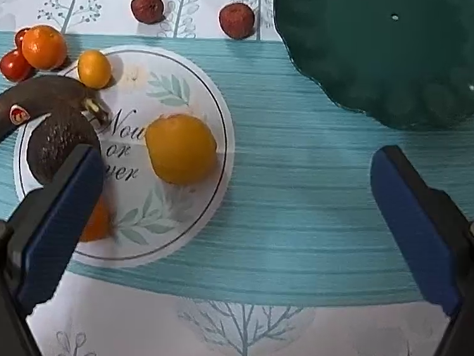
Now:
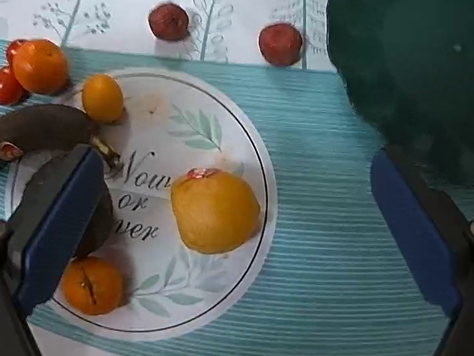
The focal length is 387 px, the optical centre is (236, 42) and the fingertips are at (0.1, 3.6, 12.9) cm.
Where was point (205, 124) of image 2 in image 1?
[177, 86]
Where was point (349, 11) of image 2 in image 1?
out of view
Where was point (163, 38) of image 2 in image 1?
[143, 21]
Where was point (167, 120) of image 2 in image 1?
[146, 84]
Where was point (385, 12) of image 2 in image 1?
out of view
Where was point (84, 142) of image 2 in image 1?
[79, 109]
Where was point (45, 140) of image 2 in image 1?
[48, 104]
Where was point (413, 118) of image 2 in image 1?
[352, 76]
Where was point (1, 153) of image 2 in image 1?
[11, 117]
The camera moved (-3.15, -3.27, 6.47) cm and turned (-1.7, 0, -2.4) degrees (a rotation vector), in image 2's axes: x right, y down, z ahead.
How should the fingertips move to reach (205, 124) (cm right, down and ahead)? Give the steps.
Match in image 1: (177, 86)
Lens distortion: small
Without the rotation = (177, 86) rotated by (1.7, 0, 2.4) degrees = (176, 72)
Disparity in y = 72 - 124 = -52 px
Pixels from centre = 72 - 42 = 30 px
Depth = (focal length * move down - pixels from centre * move ahead) / disparity = (387 * (-3.27) - 30 * 6.47) / (-52) = (-1265.49 - 194.1) / (-52) = -1459.59 / (-52) = 28.1 cm
Right of the camera = (x - centre x) * depth / focal length = (205 - 236) * 28.1 / 387 = -2.3 cm
Down from the camera = (y - centre y) * depth / focal length = (124 - 42) * 28.1 / 387 = 6.0 cm
From the fingertips = (right, down, depth) - fingertips = (-2.3, 6.0, 28.1) - (0.1, 3.6, 12.9) = (-2.4, 2.4, 15.2) cm
Between the fingers? no
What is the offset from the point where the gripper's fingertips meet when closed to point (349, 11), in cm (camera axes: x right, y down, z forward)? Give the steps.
Match in image 1: out of view, so can't triangulate
Estimated depth ≈ 29.7 cm
Right of the camera ≈ 8.9 cm
Down from the camera ≈ -2.5 cm
From the fingertips = (right, down, depth) - fingertips = (8.9, -2.5, 29.7) - (0.1, 3.6, 12.9) = (8.8, -6.1, 16.8) cm
Between the fingers? no
